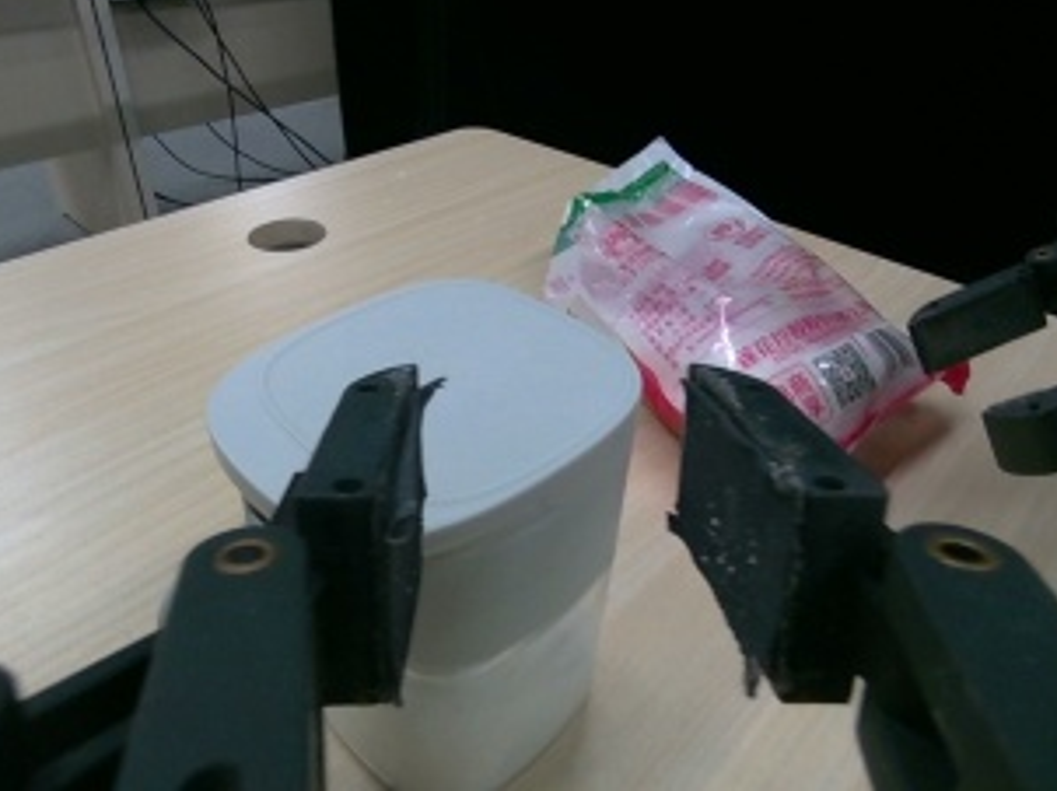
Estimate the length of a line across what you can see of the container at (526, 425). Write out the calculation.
Physical size ≈ 12.8 cm
Edge pixels: (382, 299), (557, 734)
Apparent size = sqrt((557 - 382)^2 + (734 - 299)^2) = 469 px
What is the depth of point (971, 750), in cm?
5.0
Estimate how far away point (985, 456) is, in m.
0.322
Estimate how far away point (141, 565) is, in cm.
26.7
